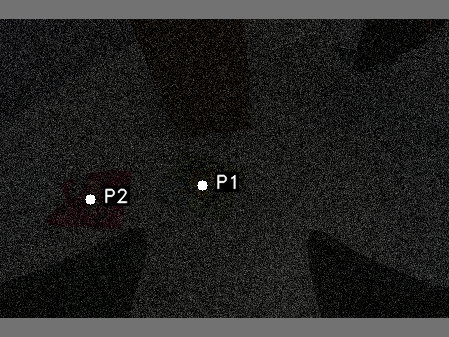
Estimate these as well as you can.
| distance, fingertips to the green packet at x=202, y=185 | 27 cm |
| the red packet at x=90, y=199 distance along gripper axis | 19 cm |
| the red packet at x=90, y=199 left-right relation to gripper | left |
